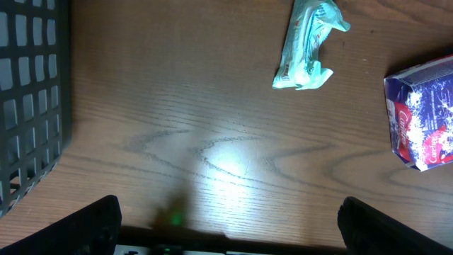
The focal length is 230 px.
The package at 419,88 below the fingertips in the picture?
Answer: No.
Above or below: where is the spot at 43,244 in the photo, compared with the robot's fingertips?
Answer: The spot at 43,244 appears below the robot's fingertips in the photo.
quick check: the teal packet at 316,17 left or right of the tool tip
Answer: Going by the photo, right.
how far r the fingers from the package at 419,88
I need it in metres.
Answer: 0.297 metres in a straight line.
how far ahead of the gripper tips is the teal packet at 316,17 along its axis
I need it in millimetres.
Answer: Still 204 millimetres.
